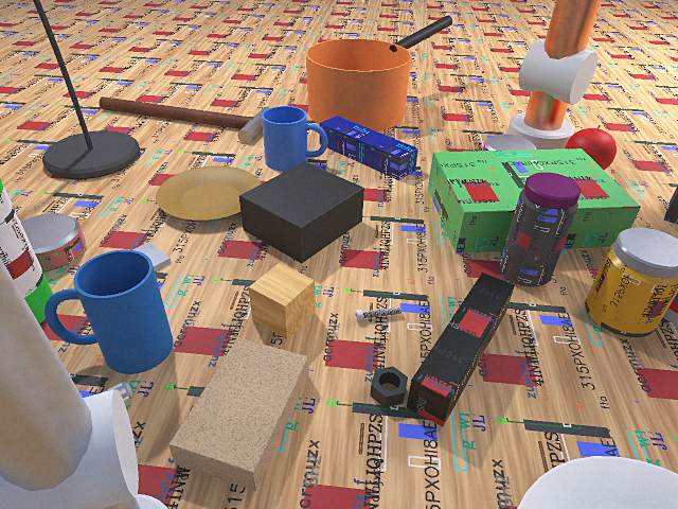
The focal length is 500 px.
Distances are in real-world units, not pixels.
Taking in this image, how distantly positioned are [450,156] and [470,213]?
0.146 m

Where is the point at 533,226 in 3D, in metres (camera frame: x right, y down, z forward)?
(0.215, -0.031, 0.553)

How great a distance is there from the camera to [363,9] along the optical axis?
1.706 m

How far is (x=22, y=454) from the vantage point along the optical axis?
21.4 cm

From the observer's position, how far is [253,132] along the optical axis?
0.889 meters

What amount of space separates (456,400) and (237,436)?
200 millimetres

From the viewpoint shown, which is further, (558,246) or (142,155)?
(142,155)

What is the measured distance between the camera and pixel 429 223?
0.710 m

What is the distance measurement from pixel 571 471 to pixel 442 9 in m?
1.685

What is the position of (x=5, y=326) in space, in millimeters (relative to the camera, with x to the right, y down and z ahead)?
(-118, 25, 177)

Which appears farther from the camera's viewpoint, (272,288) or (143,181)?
(143,181)

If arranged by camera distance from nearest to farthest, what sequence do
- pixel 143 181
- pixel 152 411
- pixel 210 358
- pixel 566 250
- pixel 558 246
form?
pixel 152 411 → pixel 210 358 → pixel 558 246 → pixel 566 250 → pixel 143 181

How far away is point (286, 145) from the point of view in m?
0.790

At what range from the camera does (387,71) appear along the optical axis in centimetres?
87.7

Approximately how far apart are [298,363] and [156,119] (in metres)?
0.692

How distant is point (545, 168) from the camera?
710 mm

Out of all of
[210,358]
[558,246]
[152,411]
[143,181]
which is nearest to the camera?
[152,411]

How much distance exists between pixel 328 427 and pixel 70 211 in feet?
1.664

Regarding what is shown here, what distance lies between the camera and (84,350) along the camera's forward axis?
0.517 m

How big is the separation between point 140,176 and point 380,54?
0.543 metres

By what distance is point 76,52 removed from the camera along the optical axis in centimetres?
127.7

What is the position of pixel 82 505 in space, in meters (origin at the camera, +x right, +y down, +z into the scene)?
(-0.128, 0.125, 0.249)
